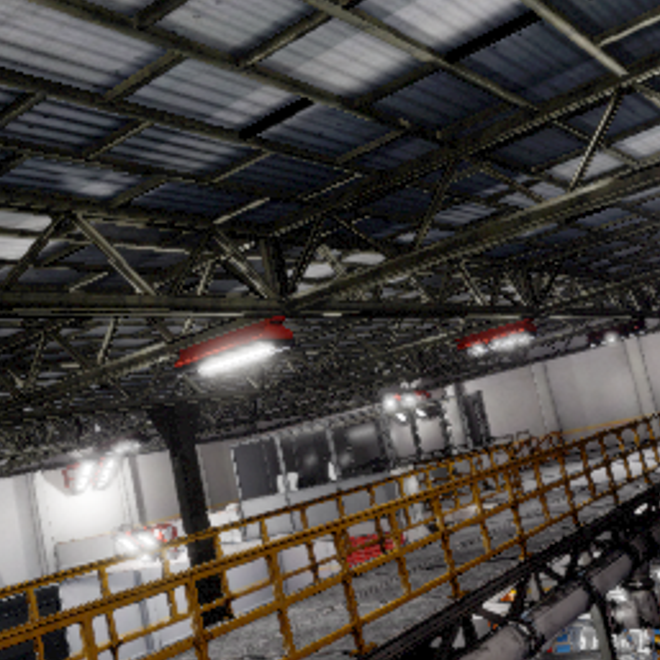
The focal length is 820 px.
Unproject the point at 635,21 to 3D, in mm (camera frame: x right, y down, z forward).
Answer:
(2562, -2566, 6627)

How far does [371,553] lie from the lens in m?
37.6

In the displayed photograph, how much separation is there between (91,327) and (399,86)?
28.8 ft

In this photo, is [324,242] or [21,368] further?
[21,368]

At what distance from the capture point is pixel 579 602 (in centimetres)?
1103

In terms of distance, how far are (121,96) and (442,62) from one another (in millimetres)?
2528

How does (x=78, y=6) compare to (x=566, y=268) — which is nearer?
(x=78, y=6)

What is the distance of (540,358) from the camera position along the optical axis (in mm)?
32197

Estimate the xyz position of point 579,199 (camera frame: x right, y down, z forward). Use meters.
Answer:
(2.48, -1.29, 7.90)

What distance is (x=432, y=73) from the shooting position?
6.82 metres

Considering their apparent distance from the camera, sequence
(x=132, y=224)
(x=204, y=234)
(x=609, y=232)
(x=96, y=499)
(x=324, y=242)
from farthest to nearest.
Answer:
(x=96, y=499) > (x=609, y=232) > (x=324, y=242) > (x=204, y=234) > (x=132, y=224)

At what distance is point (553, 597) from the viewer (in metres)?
10.8

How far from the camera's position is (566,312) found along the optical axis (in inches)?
691

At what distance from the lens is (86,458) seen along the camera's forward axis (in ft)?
113

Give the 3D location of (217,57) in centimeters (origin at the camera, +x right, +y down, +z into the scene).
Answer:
(-77, -194, 595)

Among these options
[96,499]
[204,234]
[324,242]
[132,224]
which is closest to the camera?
[132,224]

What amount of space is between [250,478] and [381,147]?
112 ft

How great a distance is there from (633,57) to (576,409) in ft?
83.7

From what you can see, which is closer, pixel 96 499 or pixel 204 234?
pixel 204 234

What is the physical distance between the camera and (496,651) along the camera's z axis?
923 centimetres

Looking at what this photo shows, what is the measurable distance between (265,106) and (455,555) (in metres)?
8.56

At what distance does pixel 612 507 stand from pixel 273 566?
8.76 meters

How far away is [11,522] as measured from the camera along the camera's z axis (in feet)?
103
